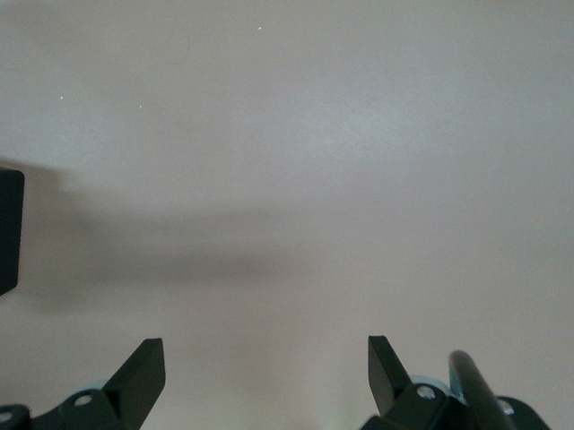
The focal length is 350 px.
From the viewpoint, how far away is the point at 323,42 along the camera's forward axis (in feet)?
1.896

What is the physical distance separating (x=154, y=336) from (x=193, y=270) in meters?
0.156

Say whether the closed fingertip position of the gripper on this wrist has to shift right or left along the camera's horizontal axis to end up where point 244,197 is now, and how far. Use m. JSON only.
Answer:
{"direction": "left", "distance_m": 0.069}

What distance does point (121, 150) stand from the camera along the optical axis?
2.017 ft

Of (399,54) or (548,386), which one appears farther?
(548,386)

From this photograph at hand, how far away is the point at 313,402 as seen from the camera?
2.215 feet

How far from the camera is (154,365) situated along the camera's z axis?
0.139 meters

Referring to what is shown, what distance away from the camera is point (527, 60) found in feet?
1.878

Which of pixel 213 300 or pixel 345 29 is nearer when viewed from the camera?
pixel 345 29

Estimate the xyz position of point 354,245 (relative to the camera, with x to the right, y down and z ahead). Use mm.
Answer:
(118, 52, 628)

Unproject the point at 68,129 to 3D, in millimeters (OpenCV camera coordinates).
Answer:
(-393, -155, 612)

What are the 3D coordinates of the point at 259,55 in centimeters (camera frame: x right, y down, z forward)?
(-5.0, -27.2, 58.5)

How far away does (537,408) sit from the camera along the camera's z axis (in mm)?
664

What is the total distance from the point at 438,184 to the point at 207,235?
1.380 feet

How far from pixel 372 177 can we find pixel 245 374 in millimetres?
443

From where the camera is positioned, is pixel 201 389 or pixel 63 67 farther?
pixel 201 389

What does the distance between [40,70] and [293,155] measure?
1.524 feet

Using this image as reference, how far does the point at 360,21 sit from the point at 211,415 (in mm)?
778

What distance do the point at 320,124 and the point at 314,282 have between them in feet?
0.929

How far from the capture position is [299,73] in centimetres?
58.7

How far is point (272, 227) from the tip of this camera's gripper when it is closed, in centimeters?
46.6

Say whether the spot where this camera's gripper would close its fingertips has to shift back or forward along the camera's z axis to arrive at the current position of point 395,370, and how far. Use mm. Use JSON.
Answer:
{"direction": "back", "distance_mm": 46}

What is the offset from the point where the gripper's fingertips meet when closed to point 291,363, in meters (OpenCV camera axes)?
(0.016, 0.222, 0.500)

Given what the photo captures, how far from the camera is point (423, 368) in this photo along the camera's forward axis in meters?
0.658

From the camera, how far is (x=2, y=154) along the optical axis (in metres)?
0.621
